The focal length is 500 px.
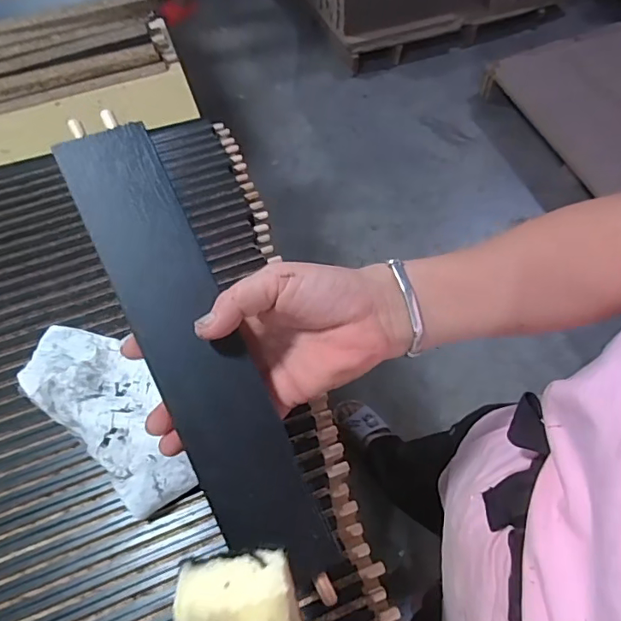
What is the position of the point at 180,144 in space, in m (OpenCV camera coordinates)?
(-0.148, -0.190, 0.580)

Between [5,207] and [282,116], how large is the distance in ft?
4.992

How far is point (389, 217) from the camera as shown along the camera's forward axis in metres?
1.725

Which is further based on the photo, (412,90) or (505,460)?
(412,90)

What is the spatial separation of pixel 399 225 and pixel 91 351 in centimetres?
141.8

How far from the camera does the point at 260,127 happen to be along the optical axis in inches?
73.57

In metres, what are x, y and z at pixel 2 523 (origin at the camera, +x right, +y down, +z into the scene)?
(-0.230, 0.159, 0.386)

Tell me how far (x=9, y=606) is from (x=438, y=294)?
14.36 inches

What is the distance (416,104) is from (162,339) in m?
1.977

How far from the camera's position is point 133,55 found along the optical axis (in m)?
0.698

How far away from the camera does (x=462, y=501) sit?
1.293ft

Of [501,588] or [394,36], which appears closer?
[501,588]

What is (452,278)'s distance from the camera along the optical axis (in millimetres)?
318

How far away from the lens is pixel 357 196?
5.729 feet

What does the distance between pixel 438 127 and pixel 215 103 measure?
86.1cm

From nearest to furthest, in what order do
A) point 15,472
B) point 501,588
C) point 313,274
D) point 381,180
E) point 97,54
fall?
point 313,274 → point 501,588 → point 15,472 → point 97,54 → point 381,180

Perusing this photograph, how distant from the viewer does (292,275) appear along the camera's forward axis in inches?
11.29

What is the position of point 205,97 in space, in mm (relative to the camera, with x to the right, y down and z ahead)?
(-392, -806, 1918)

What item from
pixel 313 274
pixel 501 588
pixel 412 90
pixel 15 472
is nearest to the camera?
pixel 313 274

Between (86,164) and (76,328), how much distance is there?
20.4cm

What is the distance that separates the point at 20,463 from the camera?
1.339ft

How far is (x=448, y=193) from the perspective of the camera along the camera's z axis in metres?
1.765

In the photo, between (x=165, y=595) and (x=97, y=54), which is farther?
(x=97, y=54)
